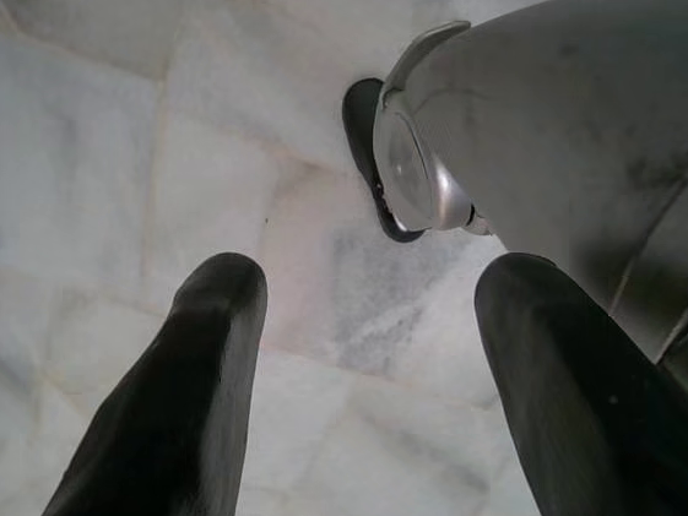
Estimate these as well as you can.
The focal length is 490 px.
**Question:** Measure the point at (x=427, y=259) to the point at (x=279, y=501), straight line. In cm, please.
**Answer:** Around 41.2 cm.

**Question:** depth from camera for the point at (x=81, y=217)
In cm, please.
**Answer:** 58.7 cm from the camera.

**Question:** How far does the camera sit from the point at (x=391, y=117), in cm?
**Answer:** 29.5 cm.

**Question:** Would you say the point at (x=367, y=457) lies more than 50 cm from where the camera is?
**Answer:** yes

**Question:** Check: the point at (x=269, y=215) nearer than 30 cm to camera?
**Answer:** no

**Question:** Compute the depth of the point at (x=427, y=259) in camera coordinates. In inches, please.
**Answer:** 23.5 in.

